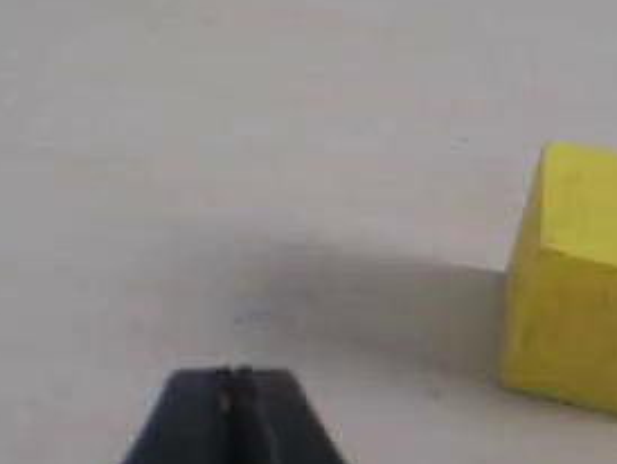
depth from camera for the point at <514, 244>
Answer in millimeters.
around 401 millimeters
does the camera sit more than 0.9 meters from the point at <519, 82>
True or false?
false
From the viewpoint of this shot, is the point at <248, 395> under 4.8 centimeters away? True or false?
false
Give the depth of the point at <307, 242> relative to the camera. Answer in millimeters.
around 419 millimeters
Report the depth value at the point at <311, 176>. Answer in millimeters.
around 452 millimeters
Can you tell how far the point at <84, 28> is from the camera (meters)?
around 0.528 meters
